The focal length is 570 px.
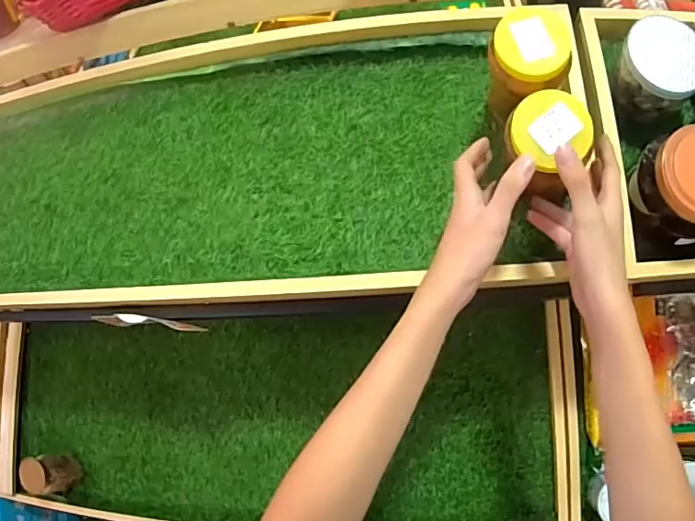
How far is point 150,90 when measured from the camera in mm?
731

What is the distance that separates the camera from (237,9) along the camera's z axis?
2.421ft

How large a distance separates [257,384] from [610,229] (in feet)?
2.44

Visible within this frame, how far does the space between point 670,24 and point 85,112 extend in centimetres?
77.5

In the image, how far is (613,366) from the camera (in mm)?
412

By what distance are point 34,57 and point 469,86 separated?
70.4 cm

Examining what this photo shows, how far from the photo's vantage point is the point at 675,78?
505 mm

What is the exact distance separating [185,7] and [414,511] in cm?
88.1

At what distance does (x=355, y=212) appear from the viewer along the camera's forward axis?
64.7cm

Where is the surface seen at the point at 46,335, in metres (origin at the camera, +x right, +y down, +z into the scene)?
(-0.669, 0.164, 1.120)

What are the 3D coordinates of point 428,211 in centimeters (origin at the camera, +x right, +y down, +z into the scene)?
(9.0, -5.5, 62.8)

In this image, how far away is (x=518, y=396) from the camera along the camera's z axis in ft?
3.04

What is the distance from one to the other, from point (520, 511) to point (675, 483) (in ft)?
1.74

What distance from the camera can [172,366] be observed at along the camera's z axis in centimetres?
105.3

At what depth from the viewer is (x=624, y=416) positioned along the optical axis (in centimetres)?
40.3

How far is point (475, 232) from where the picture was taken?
450mm

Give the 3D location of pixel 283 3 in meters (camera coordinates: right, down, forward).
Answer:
(-0.095, -0.357, 0.730)
